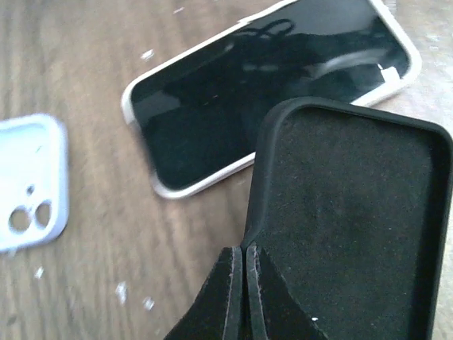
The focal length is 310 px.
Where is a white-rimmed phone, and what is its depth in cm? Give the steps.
Position in the image: (331, 43)
Edges: (143, 144), (393, 19)
Apparent size = √((393 − 143)² + (144 − 19)²) = 280 px
Actual size ≈ 15.1 cm
Depth = focal length × actual size / apparent size = 310 × 15.1 / 280 = 16.7 cm
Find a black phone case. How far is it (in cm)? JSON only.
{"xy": [352, 186], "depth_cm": 12.6}
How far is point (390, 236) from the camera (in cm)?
13.5
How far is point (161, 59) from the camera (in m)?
0.20
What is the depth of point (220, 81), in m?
0.17
